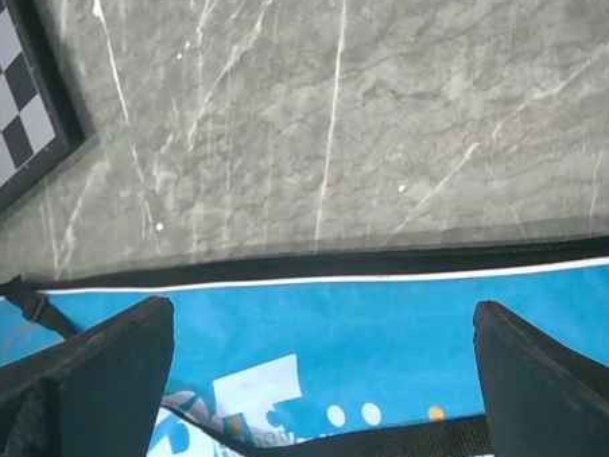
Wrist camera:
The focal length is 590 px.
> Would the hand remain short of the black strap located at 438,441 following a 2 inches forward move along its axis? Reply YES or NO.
NO
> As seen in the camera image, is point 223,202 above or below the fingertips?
above
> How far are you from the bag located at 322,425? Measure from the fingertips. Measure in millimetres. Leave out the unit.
197
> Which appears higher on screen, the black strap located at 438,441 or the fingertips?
the fingertips
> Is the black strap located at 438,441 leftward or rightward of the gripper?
right
